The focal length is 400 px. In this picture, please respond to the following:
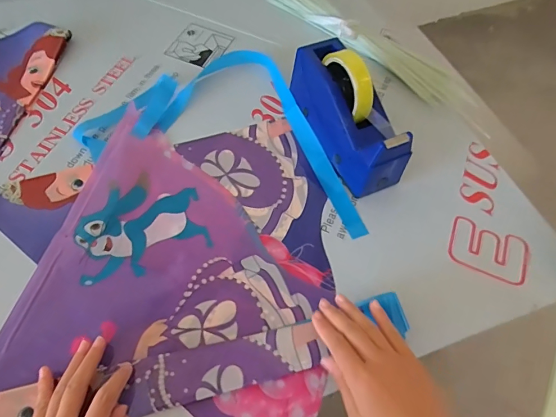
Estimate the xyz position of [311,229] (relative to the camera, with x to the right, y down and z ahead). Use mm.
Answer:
(41, 26, 506)

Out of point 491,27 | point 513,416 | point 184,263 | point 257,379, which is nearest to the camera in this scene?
point 257,379

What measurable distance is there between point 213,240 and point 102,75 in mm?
339

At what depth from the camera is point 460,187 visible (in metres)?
0.559

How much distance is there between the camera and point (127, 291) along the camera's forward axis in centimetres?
44.6

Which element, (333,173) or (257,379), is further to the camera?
(333,173)

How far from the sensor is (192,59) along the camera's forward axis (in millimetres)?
647

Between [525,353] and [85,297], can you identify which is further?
[525,353]

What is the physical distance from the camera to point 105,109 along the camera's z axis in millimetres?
565

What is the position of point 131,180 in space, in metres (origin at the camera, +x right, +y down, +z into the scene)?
(-0.192, -0.036, 0.510)

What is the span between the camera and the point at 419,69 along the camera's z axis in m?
0.663

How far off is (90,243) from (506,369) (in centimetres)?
91.0

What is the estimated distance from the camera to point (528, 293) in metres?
0.491

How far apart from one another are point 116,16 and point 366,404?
0.692 metres

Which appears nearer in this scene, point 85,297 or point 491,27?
point 85,297

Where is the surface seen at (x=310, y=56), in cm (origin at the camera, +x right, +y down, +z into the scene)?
(4.2, -20.2, 53.2)

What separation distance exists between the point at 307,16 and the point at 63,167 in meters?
0.480

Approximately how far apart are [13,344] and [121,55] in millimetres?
451

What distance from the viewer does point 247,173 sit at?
0.544 metres

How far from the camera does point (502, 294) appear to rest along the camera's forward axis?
491 millimetres

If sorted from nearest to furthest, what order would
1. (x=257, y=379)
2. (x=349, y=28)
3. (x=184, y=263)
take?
(x=257, y=379) → (x=184, y=263) → (x=349, y=28)

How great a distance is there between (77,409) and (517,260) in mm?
513

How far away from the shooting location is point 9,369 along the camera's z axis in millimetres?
392
